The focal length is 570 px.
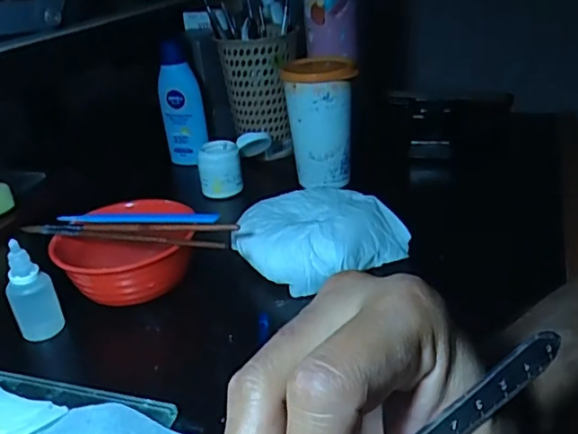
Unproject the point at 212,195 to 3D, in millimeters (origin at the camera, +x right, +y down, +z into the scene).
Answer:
(-80, -22, 598)

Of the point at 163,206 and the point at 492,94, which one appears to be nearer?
the point at 163,206

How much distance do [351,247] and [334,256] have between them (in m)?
0.017

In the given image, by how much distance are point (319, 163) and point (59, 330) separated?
0.289 meters

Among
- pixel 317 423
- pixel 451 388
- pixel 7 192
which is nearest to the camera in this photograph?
pixel 317 423

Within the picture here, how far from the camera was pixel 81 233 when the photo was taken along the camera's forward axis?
43.9 cm

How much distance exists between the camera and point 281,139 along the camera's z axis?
678mm

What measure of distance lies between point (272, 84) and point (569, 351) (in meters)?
0.470

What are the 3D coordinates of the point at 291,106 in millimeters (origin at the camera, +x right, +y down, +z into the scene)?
(2, -110, 569)

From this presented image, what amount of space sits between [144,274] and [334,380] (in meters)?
0.288

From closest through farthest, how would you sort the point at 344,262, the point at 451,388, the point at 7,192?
the point at 451,388, the point at 344,262, the point at 7,192

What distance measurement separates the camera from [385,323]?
0.164m

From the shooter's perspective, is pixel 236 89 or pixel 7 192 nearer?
pixel 7 192

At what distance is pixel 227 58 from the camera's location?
63.1 cm

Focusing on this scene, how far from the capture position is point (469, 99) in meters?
0.665

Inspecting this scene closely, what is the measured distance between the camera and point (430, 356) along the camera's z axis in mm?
169

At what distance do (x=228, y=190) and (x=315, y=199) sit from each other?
0.436 ft

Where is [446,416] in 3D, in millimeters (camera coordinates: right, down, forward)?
(46, 59, 168)

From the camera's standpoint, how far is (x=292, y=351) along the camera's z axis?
17.5 centimetres

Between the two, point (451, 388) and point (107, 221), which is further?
point (107, 221)

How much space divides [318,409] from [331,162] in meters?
0.445

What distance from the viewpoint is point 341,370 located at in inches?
5.93

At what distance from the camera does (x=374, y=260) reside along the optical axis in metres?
0.449
